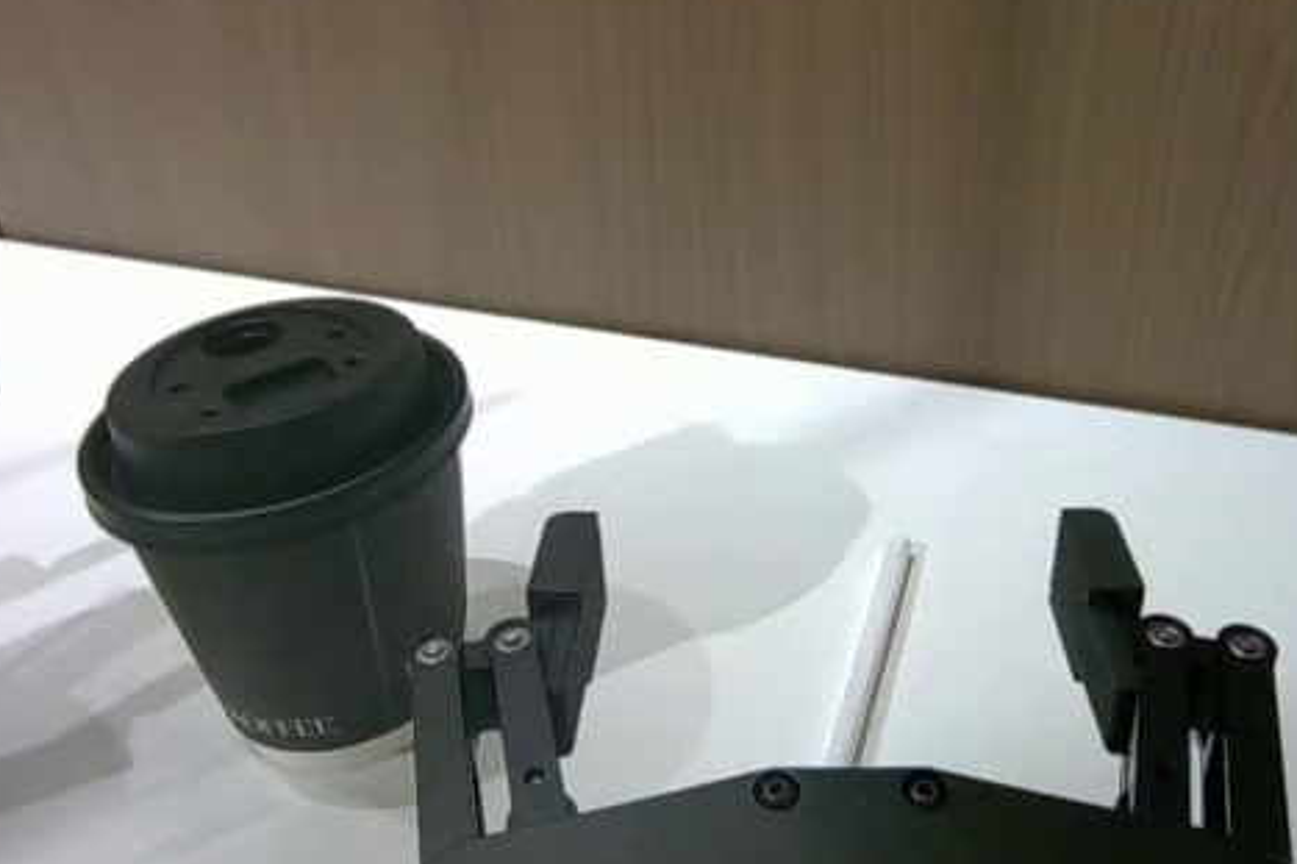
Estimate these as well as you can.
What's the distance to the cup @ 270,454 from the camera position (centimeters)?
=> It's 23.9 cm away.
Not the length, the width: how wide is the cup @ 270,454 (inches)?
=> Best guess: 3.2 in.
